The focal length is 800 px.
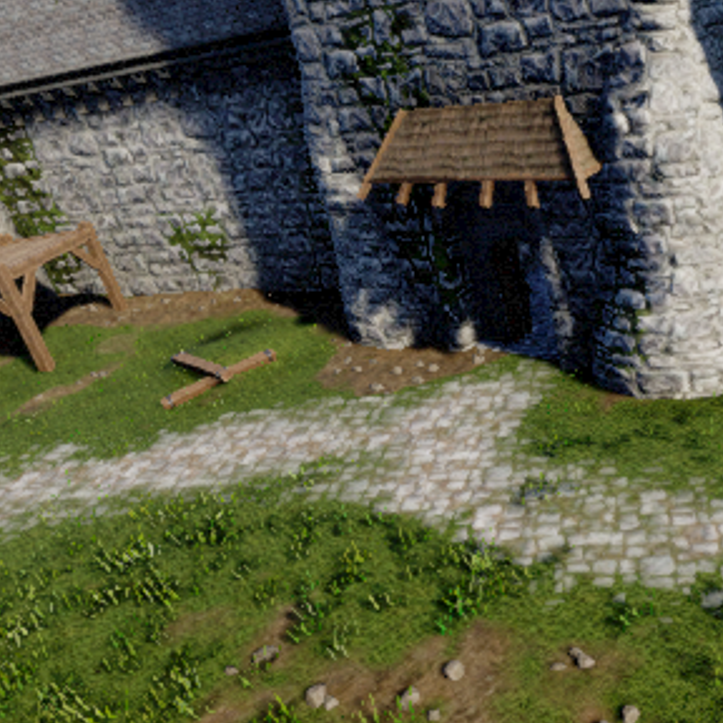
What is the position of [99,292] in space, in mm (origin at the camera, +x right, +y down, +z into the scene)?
(-8994, -2537, 31559)

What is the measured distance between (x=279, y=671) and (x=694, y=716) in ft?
18.7

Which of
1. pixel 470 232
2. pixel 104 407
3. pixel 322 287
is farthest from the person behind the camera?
pixel 322 287

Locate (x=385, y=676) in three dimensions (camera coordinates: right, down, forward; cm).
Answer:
(40, 417, 1092)

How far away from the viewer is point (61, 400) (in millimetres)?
23441

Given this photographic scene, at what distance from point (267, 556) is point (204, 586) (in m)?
1.06

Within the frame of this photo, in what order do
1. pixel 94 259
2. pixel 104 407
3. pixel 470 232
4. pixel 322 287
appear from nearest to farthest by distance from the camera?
pixel 470 232 → pixel 104 407 → pixel 322 287 → pixel 94 259

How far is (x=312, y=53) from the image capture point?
19069mm

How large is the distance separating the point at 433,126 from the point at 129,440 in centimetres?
1017

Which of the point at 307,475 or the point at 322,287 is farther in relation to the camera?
the point at 322,287

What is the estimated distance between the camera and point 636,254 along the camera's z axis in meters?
14.4

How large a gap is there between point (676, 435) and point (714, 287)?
9.29 ft

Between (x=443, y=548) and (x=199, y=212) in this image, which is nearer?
(x=443, y=548)

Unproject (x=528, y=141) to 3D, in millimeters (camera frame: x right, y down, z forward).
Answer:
(3234, -4211, 14943)

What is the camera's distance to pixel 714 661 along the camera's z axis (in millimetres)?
9234

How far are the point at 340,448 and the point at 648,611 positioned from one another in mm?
8064

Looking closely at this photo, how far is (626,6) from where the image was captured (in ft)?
41.9

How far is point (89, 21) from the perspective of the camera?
24.9m

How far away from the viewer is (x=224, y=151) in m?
25.2

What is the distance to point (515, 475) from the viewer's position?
14.1 meters

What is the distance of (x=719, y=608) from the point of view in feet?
32.5

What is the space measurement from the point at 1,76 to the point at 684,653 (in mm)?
26861

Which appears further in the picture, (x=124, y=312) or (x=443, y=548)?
(x=124, y=312)
